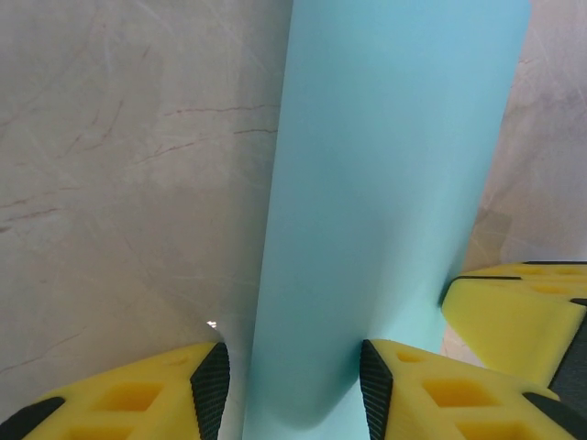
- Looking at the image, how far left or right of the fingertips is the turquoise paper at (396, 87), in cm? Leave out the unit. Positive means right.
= 2.6
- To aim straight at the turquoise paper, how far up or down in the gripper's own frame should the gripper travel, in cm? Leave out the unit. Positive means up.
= 6.3
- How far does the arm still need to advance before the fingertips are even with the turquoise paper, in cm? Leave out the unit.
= 2.5
